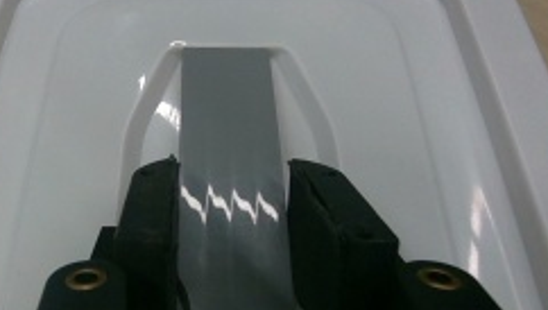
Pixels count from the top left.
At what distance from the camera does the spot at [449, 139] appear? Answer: Close to 25.5 cm.
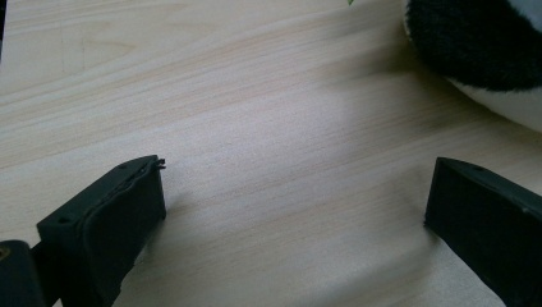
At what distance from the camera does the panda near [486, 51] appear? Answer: Close to 6.8 cm.
